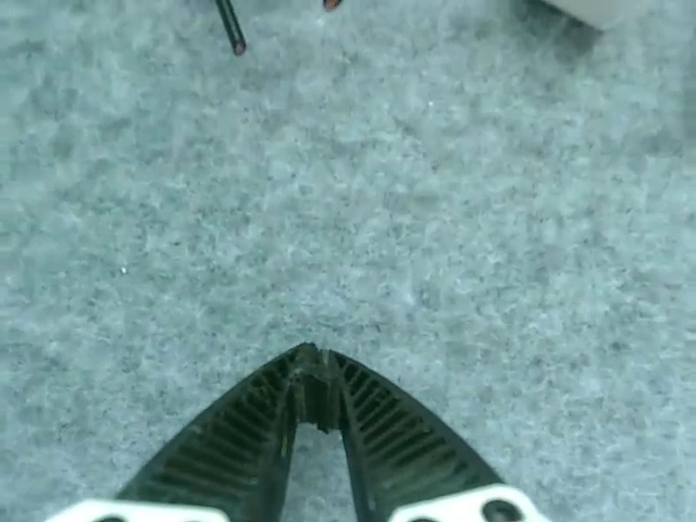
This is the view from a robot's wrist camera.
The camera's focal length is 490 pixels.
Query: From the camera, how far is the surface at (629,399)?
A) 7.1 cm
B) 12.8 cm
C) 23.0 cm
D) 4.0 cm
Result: B) 12.8 cm
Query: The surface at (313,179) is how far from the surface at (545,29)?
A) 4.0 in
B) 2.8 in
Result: B) 2.8 in
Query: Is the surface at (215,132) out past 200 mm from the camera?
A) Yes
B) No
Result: B) No
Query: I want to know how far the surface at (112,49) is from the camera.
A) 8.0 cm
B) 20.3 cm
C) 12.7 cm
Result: C) 12.7 cm
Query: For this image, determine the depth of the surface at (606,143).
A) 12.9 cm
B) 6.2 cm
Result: A) 12.9 cm
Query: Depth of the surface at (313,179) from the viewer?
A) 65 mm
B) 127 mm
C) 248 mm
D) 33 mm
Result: B) 127 mm
